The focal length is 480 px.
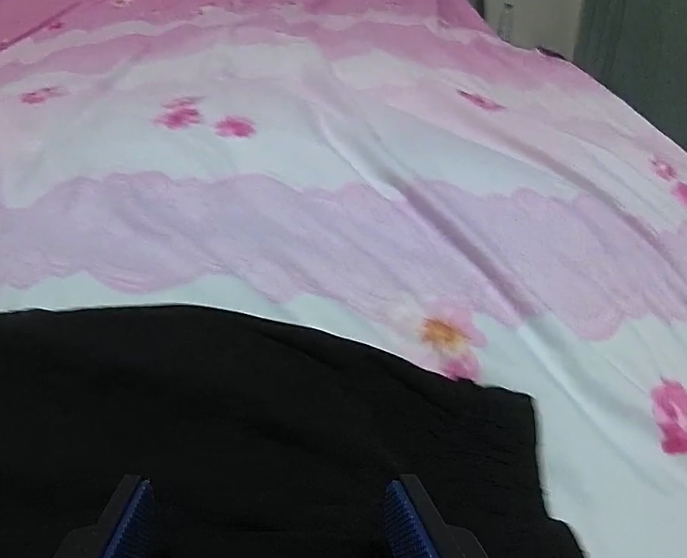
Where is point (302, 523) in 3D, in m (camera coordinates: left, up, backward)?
(0.012, -0.083, -0.147)

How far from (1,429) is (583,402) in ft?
0.978

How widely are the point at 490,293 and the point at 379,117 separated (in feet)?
0.768

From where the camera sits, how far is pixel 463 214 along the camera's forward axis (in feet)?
1.126

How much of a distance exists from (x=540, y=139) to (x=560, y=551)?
16.55 inches

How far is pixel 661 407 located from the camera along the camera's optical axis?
0.245m

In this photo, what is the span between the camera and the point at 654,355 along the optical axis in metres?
0.274

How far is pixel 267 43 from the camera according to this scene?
642 millimetres

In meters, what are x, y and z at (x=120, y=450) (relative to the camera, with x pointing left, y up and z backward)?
(0.085, -0.065, -0.160)

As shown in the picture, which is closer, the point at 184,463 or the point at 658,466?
the point at 184,463

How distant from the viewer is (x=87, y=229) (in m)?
0.280

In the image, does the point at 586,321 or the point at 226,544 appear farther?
the point at 586,321

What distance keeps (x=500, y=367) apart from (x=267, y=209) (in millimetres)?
179

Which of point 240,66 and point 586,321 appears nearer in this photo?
point 586,321

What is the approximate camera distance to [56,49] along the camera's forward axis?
0.787 m

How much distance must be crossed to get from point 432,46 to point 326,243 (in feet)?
2.005

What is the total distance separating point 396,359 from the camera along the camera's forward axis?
212 millimetres

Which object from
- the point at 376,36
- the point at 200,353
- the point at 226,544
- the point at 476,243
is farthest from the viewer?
the point at 376,36

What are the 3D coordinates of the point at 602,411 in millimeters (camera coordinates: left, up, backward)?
(-152, -69, -240)

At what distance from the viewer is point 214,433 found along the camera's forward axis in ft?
0.561

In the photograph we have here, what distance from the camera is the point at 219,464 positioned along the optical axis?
0.163 m

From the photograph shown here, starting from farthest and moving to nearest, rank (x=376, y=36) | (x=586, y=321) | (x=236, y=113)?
(x=376, y=36), (x=236, y=113), (x=586, y=321)

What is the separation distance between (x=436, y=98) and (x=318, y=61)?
167 millimetres
